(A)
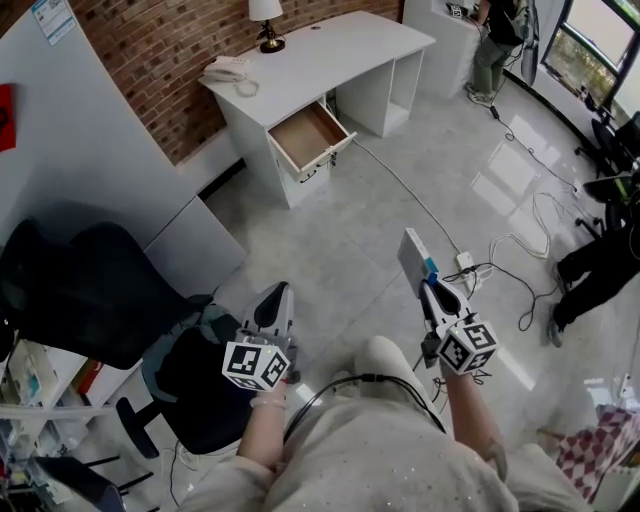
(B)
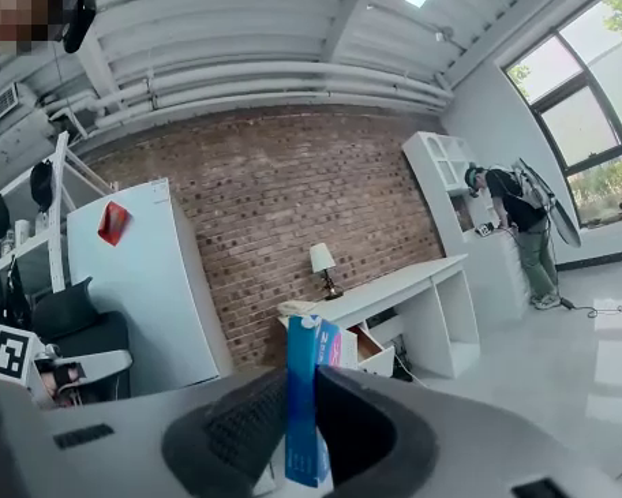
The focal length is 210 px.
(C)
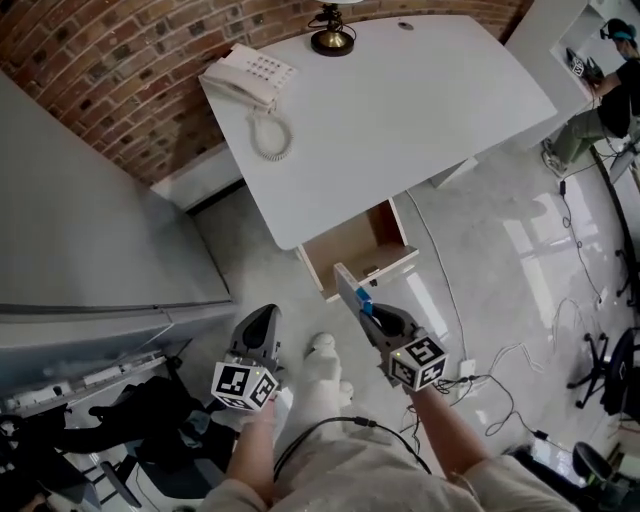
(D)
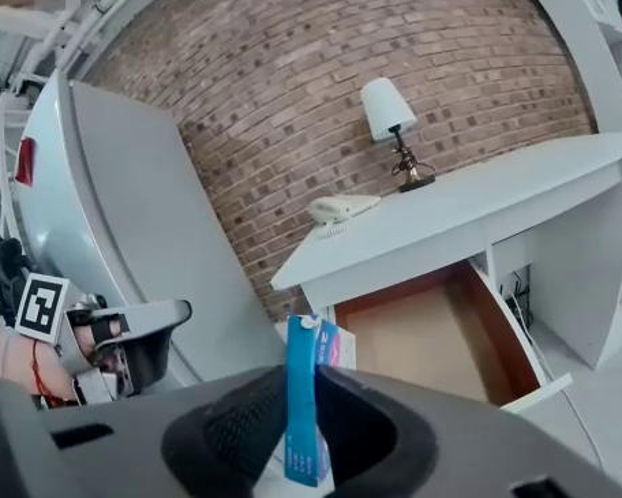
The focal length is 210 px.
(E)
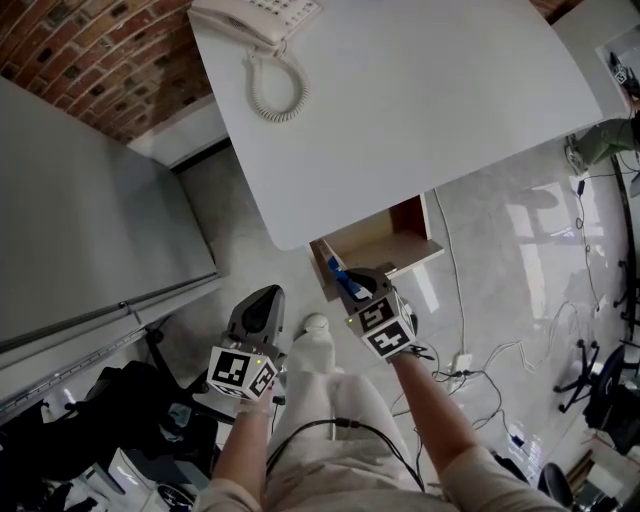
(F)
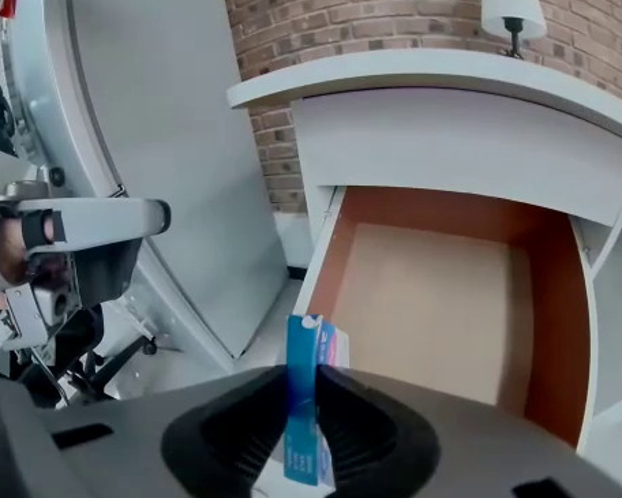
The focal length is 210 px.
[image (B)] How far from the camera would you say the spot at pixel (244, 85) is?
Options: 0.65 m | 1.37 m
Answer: 1.37 m
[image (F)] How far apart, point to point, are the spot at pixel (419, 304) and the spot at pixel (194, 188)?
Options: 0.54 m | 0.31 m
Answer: 0.54 m
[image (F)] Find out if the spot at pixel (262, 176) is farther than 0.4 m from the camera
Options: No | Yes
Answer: Yes
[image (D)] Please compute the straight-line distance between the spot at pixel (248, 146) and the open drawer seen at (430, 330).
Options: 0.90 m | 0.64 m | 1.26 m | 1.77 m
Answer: 0.90 m
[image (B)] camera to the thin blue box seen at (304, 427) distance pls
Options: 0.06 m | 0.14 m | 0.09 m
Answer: 0.09 m
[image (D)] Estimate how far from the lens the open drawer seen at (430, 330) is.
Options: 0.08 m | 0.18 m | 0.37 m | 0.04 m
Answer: 0.37 m
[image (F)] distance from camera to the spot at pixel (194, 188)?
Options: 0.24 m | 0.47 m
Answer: 0.47 m
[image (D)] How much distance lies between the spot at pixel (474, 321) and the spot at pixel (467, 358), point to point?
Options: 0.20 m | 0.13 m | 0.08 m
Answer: 0.08 m
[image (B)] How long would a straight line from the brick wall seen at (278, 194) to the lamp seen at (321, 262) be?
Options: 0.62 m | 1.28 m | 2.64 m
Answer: 0.62 m
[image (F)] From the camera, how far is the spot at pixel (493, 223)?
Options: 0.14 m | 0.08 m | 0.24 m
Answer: 0.24 m
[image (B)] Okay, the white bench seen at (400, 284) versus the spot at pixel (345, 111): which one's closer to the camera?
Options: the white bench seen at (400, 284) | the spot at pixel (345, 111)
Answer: the white bench seen at (400, 284)
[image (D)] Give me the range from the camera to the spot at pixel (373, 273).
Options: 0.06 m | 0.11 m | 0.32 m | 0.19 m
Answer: 0.32 m
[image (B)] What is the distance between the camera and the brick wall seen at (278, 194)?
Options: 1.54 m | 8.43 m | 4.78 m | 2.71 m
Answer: 1.54 m
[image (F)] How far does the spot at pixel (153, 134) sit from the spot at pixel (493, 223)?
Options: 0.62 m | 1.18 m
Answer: 0.62 m
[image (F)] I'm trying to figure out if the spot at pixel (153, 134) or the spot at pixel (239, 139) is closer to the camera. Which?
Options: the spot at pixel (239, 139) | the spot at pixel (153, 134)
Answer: the spot at pixel (153, 134)
